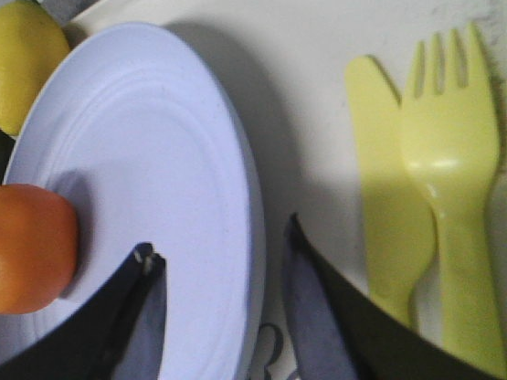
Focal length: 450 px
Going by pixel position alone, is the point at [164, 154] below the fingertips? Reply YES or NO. NO.
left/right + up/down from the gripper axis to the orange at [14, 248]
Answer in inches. 4.1in left / 2.2in down.
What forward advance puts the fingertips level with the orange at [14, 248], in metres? About 0.100m.
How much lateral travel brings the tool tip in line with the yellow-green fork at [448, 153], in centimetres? 6.5cm right.
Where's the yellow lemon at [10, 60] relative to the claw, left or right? Left.
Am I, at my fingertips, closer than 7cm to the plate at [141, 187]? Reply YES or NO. NO.
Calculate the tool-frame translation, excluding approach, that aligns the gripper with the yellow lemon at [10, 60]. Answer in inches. 5.2in left / 0.9in up.
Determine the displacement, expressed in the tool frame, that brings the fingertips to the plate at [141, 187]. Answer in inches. 1.7in left / 1.3in down / 4.9in forward.
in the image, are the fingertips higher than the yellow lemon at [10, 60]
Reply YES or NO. NO.
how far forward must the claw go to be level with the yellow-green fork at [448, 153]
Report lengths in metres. About 0.024m.
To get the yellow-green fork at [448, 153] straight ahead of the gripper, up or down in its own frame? Up.
